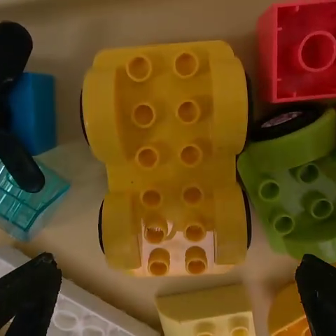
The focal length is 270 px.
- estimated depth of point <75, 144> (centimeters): 12.9
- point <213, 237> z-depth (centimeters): 11.3
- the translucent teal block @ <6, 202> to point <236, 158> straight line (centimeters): 9.3
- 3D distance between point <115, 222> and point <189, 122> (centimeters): 4.7
